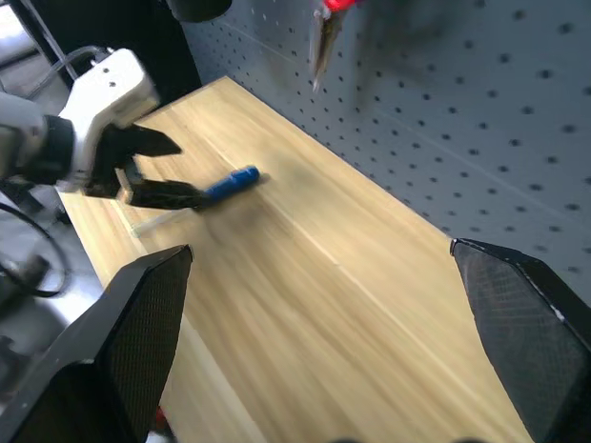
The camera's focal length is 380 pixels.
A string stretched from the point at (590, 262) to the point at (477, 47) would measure 0.161 metres.
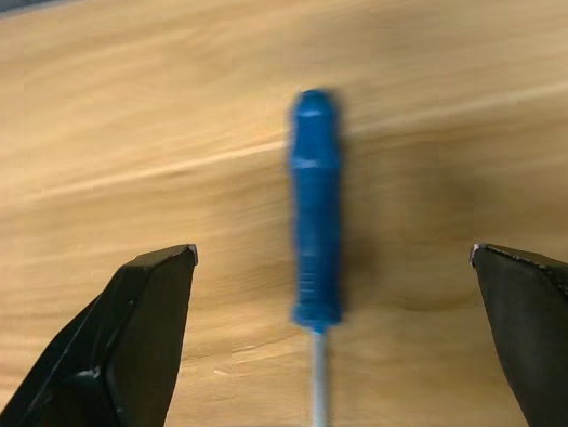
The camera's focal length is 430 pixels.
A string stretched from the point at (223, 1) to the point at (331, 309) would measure 0.159 metres.
